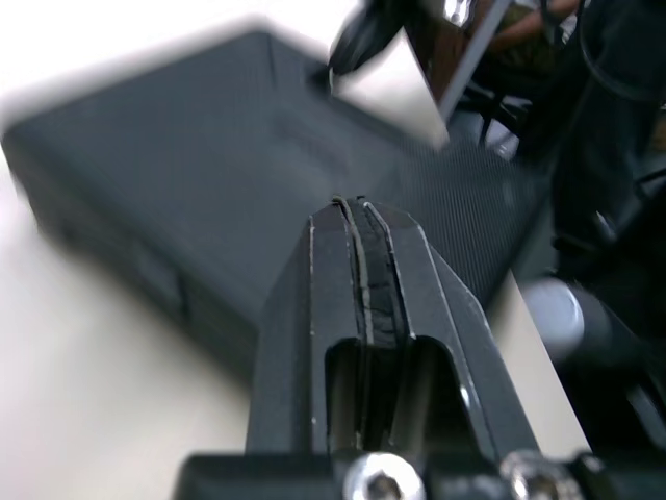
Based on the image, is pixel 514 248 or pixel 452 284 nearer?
pixel 452 284

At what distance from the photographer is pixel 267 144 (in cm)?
22.8

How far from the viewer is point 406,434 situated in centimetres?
6.4

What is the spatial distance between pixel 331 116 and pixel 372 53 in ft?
0.233

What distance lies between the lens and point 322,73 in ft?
0.931

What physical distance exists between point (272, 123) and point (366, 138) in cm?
6.0

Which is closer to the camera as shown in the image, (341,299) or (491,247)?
(341,299)

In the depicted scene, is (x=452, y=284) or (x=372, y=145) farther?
(x=372, y=145)

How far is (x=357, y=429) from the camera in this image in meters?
0.064

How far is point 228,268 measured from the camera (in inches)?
6.97

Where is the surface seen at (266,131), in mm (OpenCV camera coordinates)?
(-38, -67, 233)

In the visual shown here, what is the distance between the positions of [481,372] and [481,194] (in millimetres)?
213

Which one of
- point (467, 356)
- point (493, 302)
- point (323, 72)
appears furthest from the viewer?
point (323, 72)

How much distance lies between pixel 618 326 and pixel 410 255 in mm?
452

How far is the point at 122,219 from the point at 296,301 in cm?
15.5

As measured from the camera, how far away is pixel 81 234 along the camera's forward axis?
8.35 inches

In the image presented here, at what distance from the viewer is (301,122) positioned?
0.813 feet

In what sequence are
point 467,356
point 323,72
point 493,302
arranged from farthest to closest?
point 323,72 → point 493,302 → point 467,356

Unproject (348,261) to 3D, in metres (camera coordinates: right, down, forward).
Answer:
(0.002, 0.002, 0.067)

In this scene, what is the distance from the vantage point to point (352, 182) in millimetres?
228

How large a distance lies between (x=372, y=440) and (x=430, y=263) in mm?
30

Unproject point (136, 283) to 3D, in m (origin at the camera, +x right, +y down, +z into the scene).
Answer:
(-0.100, 0.018, 0.206)

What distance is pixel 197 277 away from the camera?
17.4cm
